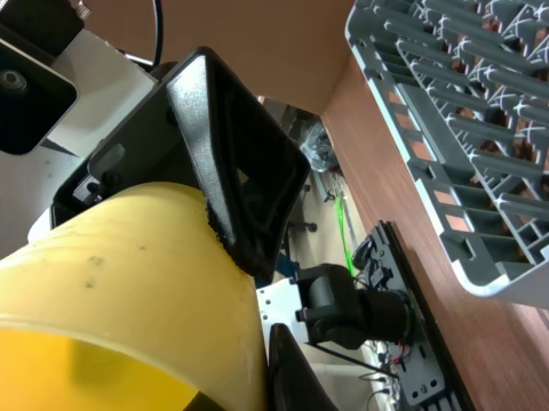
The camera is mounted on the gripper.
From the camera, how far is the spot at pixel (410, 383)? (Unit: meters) 0.432
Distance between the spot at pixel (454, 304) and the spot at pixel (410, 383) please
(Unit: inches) 4.1
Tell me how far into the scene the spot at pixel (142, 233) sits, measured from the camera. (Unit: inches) 3.6
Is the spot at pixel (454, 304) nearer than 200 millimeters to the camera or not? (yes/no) No.
